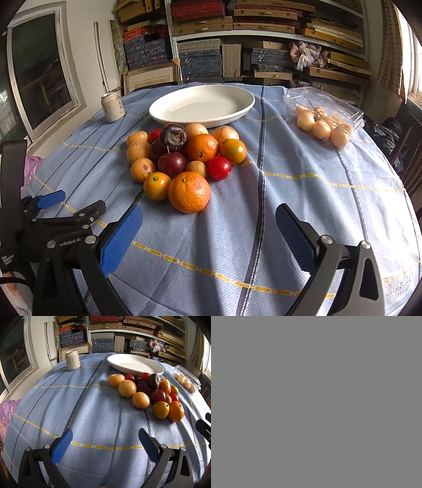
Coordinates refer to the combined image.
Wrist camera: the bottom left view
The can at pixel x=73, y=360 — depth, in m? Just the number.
0.293
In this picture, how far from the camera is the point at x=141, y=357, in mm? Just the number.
371
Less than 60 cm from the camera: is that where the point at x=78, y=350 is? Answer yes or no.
no
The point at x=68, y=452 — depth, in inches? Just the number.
4.4
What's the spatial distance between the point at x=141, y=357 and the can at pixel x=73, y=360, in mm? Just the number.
361
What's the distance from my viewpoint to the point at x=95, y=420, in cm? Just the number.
15.6
